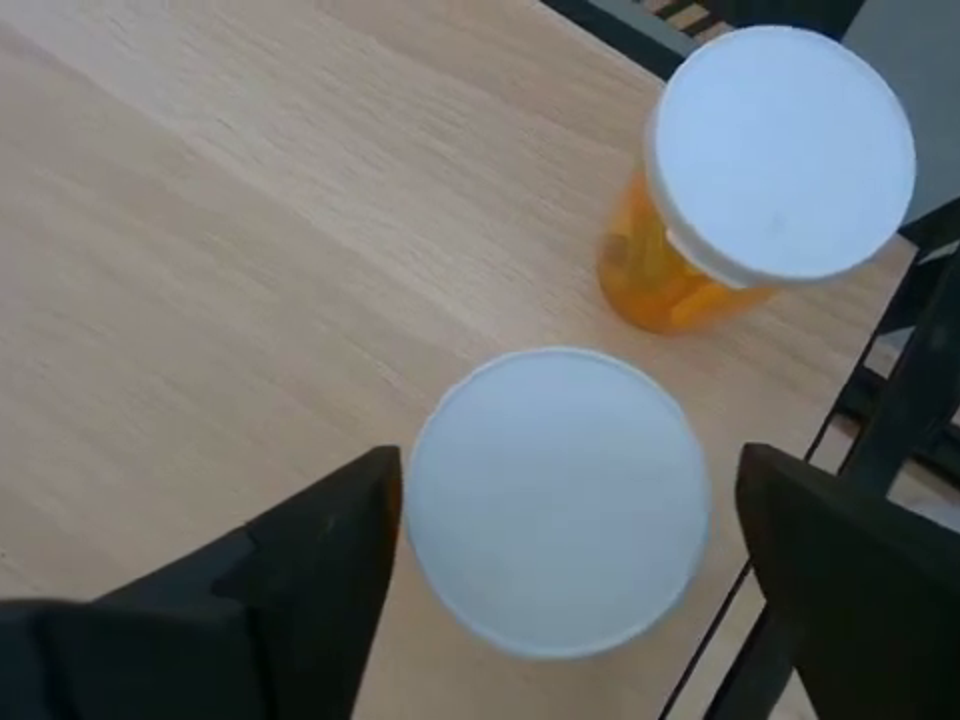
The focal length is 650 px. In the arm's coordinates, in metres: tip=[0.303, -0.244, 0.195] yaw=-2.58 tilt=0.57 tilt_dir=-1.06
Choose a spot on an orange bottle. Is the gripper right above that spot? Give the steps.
Orange bottle: at (553, 499)
Going straight down, the gripper lands at: (572, 472)
Offset right in the picture ≈ -0.005 m
Offset up in the picture ≈ -0.004 m
Picture right, in the arm's axes = (cos(yaw), sin(yaw)) = (cos(-2.58), sin(-2.58)) = (-0.846, -0.533)
Picture up, in the arm's axes = (-sin(yaw), cos(yaw)) = (0.533, -0.846)
Move = offset right × picture right + offset up × picture up = -0.005 × (-0.846, -0.533) + (-0.004) × (0.533, -0.846) = (0.002, 0.006) m
New position = tip + move = (0.303, -0.244) + (0.002, 0.006) = (0.305, -0.238) m
Length of the move = √(0.002² + 0.006²) = 0.006 m
Lined up (within 0.02 m)? 0.006 < 0.02, so yes
